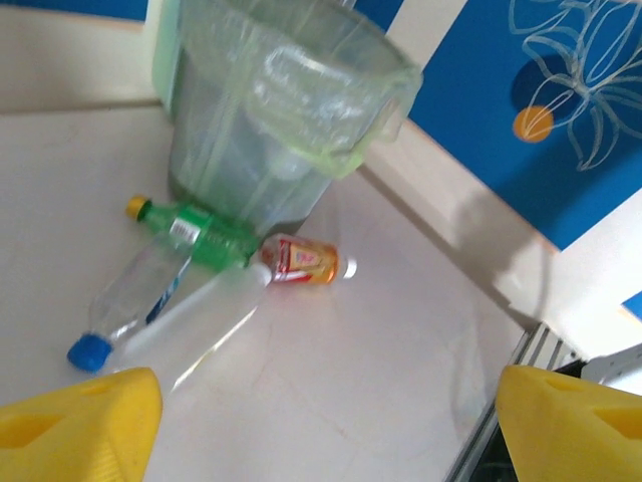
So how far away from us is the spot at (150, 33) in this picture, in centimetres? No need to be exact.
61
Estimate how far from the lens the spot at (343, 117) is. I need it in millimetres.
386
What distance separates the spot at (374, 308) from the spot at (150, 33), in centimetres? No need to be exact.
55
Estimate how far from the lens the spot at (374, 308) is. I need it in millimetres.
578
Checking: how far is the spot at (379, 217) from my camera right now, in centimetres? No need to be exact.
75
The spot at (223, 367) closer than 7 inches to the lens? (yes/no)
No
